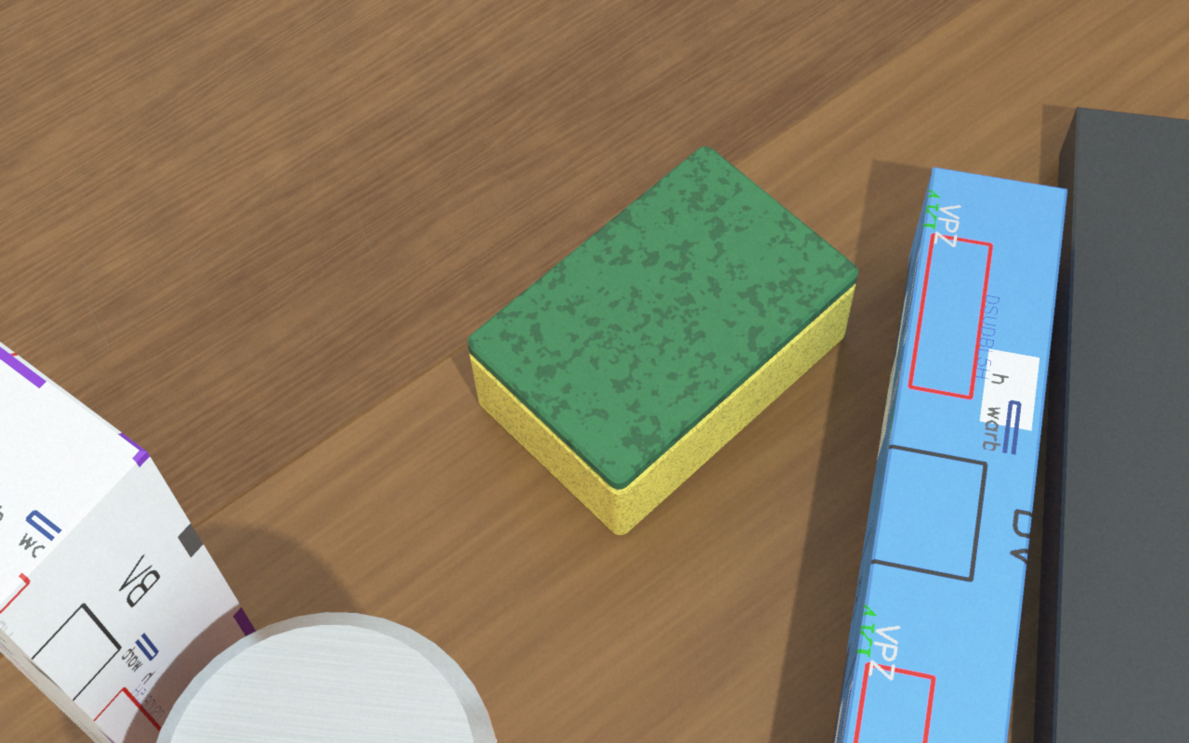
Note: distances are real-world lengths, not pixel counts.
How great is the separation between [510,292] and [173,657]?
1.107 metres

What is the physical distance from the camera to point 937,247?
44.7cm

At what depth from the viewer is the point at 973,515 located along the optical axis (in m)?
0.410

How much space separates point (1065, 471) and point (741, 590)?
9.1cm

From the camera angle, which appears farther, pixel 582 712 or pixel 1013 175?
pixel 1013 175

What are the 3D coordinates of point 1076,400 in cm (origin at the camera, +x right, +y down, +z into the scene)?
(12.9, 0.8, 44.8)

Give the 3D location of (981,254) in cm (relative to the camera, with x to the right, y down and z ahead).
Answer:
(10.3, -3.1, 44.6)

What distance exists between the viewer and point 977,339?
0.433m

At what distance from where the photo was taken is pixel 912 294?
0.442 metres

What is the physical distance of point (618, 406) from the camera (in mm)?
438

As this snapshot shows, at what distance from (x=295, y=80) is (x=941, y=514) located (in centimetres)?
123.9

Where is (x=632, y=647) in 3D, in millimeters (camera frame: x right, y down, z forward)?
(10, 73, 446)

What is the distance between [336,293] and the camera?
144.5cm

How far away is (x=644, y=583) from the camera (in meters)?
0.454

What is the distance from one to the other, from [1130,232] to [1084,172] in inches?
0.91

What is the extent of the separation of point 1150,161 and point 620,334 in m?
0.166

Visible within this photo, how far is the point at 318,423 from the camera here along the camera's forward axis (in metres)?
1.386

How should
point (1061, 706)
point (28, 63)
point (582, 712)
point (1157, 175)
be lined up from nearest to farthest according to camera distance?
point (1061, 706)
point (582, 712)
point (1157, 175)
point (28, 63)

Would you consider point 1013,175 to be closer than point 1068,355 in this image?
No

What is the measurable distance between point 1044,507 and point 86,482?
0.897 ft

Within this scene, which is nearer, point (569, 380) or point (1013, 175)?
point (569, 380)

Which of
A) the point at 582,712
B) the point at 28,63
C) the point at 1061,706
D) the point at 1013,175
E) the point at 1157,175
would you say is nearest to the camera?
the point at 1061,706

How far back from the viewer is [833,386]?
0.481 m
